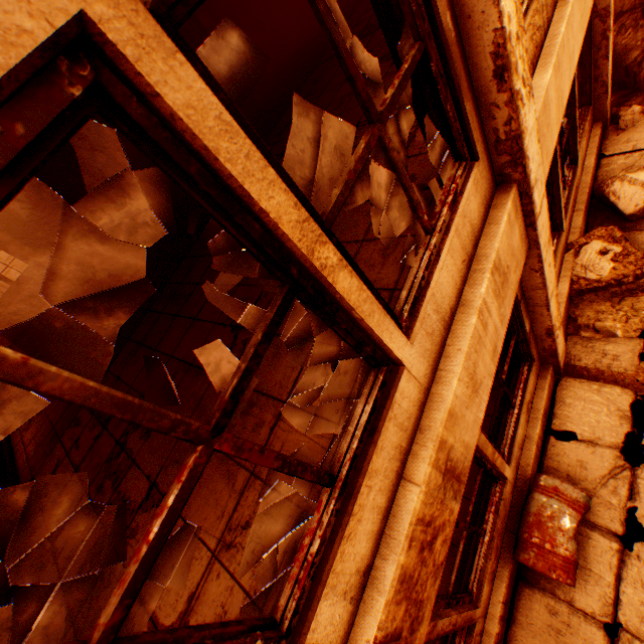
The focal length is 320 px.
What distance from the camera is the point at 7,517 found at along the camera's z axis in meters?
4.05

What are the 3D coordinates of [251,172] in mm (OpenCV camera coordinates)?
(-196, -413, 891)

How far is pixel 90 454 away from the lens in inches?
156

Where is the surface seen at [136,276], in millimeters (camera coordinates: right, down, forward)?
(-4004, -988, 6945)

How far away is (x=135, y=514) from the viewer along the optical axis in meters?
2.89

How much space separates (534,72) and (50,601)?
6434 millimetres

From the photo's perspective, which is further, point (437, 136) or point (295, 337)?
point (295, 337)

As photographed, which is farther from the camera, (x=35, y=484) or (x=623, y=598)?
(x=35, y=484)

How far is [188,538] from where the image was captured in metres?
2.40

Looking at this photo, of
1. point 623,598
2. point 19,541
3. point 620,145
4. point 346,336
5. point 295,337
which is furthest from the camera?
point 620,145

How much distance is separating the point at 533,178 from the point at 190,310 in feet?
13.4

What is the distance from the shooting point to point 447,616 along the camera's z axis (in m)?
2.51

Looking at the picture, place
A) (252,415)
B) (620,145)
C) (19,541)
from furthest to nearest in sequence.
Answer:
(620,145) > (19,541) > (252,415)

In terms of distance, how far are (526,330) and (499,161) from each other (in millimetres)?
2112

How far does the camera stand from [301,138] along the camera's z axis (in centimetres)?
561

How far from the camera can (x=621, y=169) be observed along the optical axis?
549 centimetres

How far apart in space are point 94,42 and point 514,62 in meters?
2.15

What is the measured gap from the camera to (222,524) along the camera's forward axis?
2.30 m

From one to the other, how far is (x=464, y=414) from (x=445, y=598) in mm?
1859

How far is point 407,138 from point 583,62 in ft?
13.5

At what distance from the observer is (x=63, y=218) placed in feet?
26.9

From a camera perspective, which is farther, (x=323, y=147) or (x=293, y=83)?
(x=293, y=83)

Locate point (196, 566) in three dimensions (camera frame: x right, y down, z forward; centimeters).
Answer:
(-87, 170, 224)
